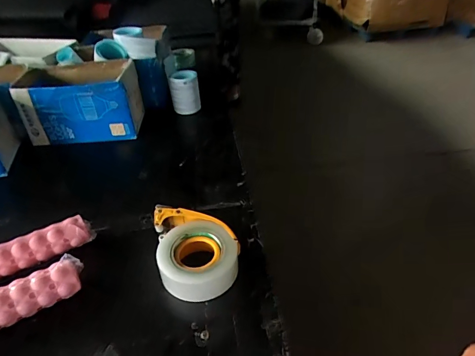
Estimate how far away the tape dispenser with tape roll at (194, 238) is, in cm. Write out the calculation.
Endpoints: (194, 210), (194, 302)
Real size ≈ 14.9 cm
Size in pixels = 302 - 210 = 92 px
Focal length ≈ 370 px
Depth = focal length × real size / size in pixels = 370 × 14.9 / 92 = 59.9 cm
